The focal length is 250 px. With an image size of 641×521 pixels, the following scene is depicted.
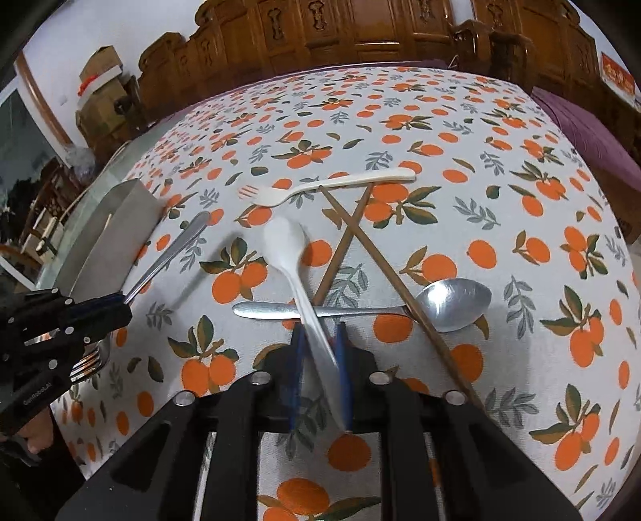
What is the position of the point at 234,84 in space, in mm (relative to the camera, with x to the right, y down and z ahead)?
(-475, -1046, 1037)

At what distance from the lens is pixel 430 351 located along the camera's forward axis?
11.3cm

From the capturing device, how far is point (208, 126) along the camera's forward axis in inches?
15.39

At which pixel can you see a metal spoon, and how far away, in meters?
[449,301], 0.114 meters

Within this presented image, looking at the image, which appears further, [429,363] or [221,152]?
[221,152]

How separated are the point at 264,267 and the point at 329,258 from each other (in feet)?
0.15

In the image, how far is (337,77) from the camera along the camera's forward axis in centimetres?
37.7

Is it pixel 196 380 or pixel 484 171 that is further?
pixel 484 171

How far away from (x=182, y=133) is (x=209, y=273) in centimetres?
46.0

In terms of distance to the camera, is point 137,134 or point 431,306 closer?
point 431,306

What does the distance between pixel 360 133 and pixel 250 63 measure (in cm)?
123.9

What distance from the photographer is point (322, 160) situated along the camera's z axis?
0.22m

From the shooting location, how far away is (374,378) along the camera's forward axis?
79 mm

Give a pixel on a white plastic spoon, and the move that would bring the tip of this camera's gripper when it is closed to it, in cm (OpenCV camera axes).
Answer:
(289, 249), offset (-2.1, -5.1, 3.1)

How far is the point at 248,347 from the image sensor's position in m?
0.14

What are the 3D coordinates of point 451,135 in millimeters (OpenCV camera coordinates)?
(136, -139, 200)

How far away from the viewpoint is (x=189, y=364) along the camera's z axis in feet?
0.46

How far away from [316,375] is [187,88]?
5.881 ft

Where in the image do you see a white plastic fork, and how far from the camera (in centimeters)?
(340, 181), 18.6 centimeters

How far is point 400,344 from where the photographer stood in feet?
0.39
